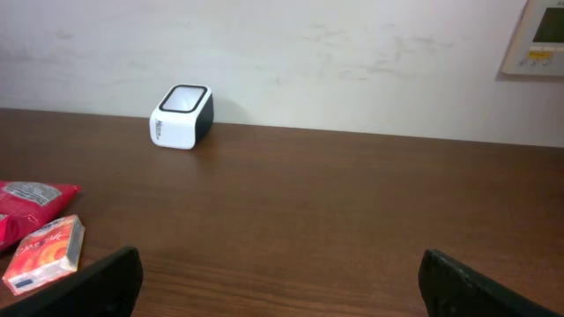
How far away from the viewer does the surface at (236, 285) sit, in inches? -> about 11.2 inches
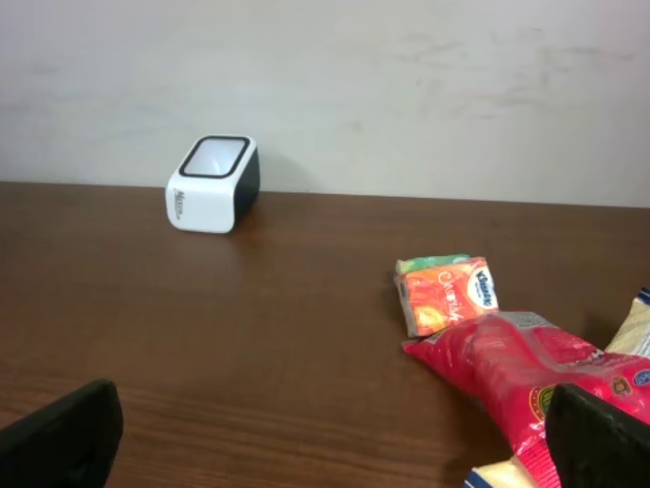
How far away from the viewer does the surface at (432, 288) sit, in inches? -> about 14.2 inches
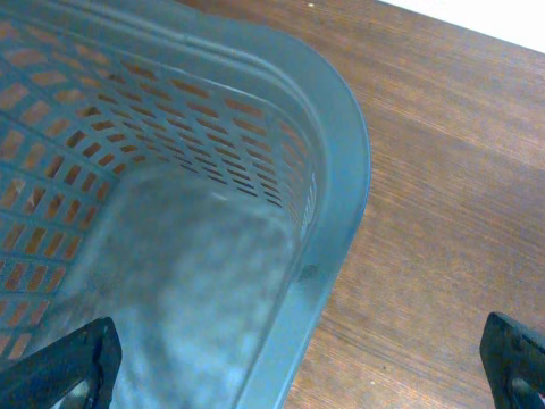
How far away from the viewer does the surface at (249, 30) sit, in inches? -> about 6.3 inches
